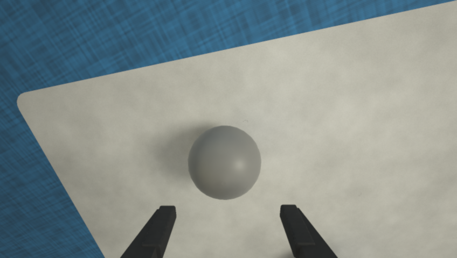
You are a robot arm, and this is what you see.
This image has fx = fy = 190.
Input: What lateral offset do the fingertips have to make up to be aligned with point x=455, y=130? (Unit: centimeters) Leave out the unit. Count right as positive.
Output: 23.1
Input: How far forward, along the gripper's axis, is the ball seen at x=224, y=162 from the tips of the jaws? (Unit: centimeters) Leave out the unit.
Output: 3.1
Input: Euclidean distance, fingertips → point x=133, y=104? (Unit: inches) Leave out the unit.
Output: 5.4
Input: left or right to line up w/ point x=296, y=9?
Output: right
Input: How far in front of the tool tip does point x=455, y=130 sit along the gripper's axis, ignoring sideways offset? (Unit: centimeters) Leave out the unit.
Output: 8.9
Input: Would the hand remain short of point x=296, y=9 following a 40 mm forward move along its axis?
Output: yes
